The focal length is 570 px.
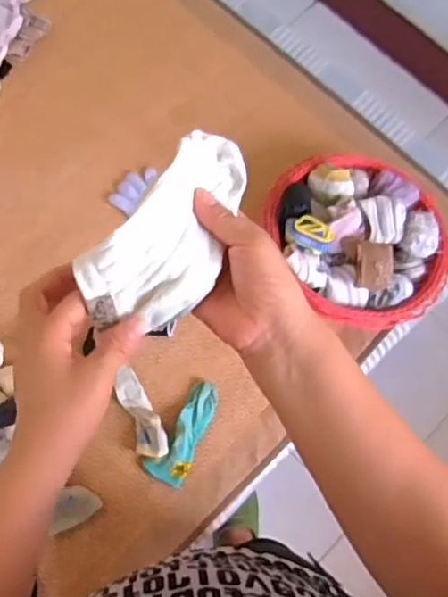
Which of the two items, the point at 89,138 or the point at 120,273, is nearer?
the point at 120,273

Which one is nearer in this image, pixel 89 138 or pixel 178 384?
pixel 178 384

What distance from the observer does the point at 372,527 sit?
37.3cm

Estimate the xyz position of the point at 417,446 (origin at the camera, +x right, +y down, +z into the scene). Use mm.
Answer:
(117, 91, 369)

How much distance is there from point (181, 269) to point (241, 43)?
0.782m

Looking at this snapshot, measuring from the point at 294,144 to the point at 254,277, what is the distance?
0.714 meters

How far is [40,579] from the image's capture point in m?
0.762

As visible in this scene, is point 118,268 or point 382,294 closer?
point 118,268

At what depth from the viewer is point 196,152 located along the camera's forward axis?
0.411 metres

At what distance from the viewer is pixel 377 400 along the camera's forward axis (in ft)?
1.246

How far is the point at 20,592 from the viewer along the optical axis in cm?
33.5

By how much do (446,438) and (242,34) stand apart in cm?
99.3

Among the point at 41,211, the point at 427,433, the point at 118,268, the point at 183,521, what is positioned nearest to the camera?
the point at 118,268

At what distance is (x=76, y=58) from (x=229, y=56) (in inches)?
10.78

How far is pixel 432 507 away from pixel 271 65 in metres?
0.867

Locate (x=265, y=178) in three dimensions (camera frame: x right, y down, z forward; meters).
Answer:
(0.071, -0.218, 1.062)

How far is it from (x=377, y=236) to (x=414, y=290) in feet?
0.317

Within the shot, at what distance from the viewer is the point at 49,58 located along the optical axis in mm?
1002

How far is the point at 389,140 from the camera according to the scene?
1065 millimetres

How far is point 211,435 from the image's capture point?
0.867 metres

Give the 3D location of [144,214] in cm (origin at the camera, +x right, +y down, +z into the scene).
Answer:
(-5.4, -5.6, 37.7)

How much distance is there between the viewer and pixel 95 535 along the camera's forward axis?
79.8 cm

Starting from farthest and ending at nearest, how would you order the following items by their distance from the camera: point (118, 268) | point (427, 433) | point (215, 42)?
point (427, 433)
point (215, 42)
point (118, 268)
